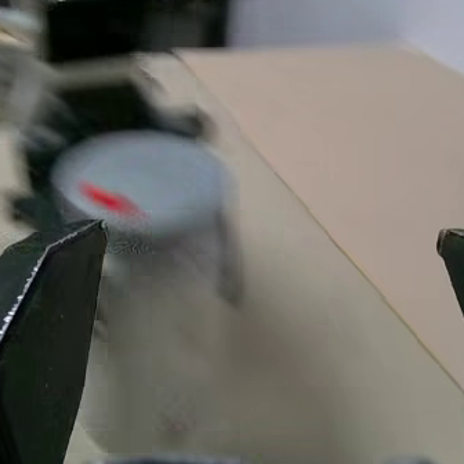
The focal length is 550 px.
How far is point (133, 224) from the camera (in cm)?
14.5
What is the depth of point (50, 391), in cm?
7.1
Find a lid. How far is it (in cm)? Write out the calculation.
Pixel: (155, 187)
Endpoints: (56, 191), (228, 180)
Apparent size = sqrt((228 - 56)^2 + (191 - 180)^2) = 172 px
True size: about 5.1 cm
Depth = focal length * true size / apparent size = 550 * 5.1 / 172 = 16.3 cm
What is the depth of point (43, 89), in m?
0.205
